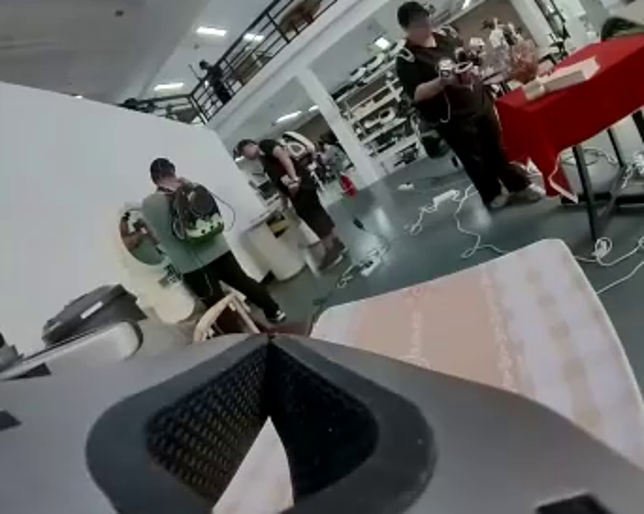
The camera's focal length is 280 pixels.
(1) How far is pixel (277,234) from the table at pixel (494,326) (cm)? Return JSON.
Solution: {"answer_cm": 269.8}
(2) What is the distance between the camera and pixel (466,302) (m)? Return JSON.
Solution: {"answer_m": 0.571}
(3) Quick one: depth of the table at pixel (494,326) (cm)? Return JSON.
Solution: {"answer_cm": 48.2}
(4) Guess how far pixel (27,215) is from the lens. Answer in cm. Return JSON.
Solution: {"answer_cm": 141.5}
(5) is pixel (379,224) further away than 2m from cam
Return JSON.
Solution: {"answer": true}
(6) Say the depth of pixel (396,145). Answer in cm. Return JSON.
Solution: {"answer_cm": 458.9}
